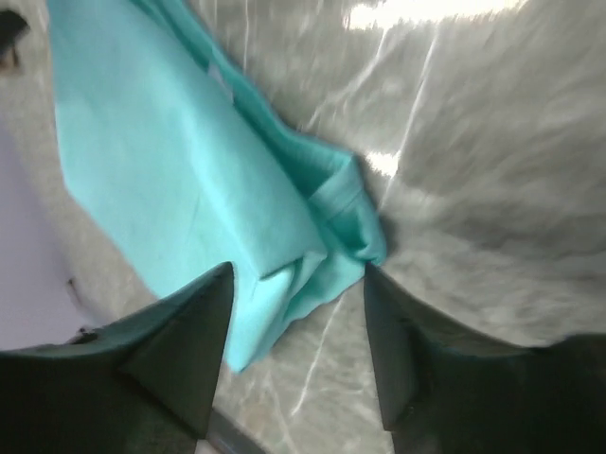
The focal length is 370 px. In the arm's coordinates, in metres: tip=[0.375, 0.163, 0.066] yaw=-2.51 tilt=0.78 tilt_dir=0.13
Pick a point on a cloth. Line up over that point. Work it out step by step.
Cloth: pixel (180, 160)
Where the gripper would land: (358, 230)
Gap right in the image ≈ -0.109 m
Gap up in the image ≈ 0.015 m
Image right, in the arm's axes = (cos(yaw), sin(yaw)) = (cos(-2.51), sin(-2.51)) = (-0.807, -0.590)
Image up, in the arm's axes = (-sin(yaw), cos(yaw)) = (0.590, -0.807)
Move = gap right × image right + gap up × image up = -0.109 × (-0.807, -0.590) + 0.015 × (0.590, -0.807) = (0.097, 0.052) m
New position = tip + move = (0.375, 0.163) + (0.097, 0.052) = (0.472, 0.215) m
Length of the move = √(0.097² + 0.052²) = 0.110 m
Lined up already (within 0.02 m)? 0.110 ≥ 0.02, so no
